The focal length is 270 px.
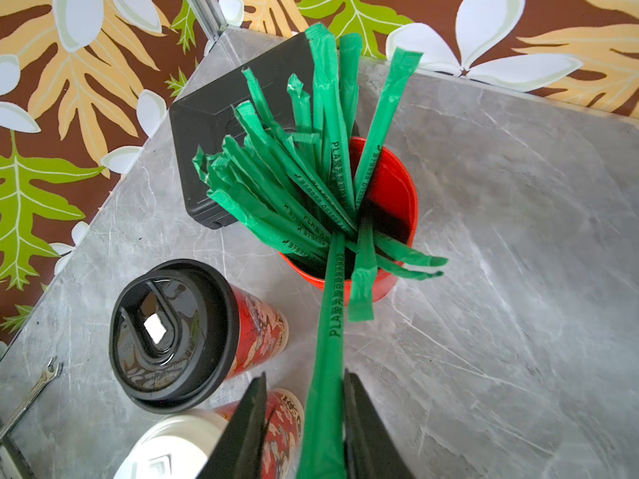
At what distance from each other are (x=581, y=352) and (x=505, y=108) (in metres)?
0.263

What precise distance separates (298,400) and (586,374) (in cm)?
27.3

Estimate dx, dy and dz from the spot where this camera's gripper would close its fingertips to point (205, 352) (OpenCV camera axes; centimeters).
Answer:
(-5.7, 1.0, 5.3)

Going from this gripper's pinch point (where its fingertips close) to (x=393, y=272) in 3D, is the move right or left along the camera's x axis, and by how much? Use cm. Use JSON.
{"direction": "right", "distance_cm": 5.1}

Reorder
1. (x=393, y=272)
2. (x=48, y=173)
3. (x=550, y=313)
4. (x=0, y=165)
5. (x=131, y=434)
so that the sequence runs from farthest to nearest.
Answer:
1. (x=48, y=173)
2. (x=0, y=165)
3. (x=131, y=434)
4. (x=550, y=313)
5. (x=393, y=272)

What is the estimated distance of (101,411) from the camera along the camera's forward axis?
333 millimetres

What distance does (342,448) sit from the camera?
0.069 m

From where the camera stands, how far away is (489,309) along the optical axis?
11.62 inches

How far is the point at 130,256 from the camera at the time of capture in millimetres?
393

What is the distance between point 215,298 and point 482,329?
0.268 meters

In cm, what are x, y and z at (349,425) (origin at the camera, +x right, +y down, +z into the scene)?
(0.7, 4.6, 7.2)

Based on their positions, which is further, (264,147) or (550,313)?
(550,313)

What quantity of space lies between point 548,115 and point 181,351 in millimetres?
445

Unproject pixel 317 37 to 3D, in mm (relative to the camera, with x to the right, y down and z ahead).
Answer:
(-2, -100, 143)

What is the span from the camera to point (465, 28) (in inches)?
13.72

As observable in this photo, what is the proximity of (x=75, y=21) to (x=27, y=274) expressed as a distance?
387 mm

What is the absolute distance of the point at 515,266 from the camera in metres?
0.303

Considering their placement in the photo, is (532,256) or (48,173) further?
(48,173)

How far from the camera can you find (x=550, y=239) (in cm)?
30.5

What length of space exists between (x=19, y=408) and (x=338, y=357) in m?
0.542

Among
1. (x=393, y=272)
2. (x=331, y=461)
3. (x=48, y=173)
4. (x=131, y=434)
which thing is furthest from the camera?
(x=48, y=173)

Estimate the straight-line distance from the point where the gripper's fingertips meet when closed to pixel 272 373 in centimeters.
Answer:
24.1

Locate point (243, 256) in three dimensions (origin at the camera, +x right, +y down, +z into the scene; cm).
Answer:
(-10.5, 2.1, 36.0)

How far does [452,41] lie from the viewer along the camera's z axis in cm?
36.7

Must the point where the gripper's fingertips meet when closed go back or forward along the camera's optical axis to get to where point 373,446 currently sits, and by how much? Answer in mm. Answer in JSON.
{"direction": "back", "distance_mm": 34}

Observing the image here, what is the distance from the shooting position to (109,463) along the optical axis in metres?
0.313
